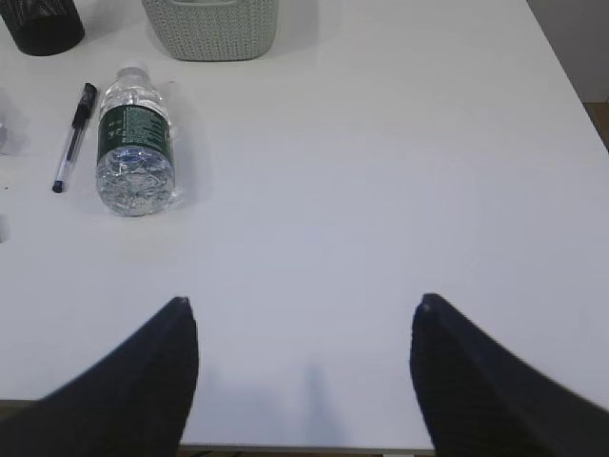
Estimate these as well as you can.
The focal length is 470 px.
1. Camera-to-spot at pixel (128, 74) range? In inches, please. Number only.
18.0
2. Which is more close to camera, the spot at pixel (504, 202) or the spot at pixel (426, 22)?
spot at pixel (504, 202)
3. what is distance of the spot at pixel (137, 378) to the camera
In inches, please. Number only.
3.2
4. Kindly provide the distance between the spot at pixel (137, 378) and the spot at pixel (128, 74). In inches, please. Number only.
17.0
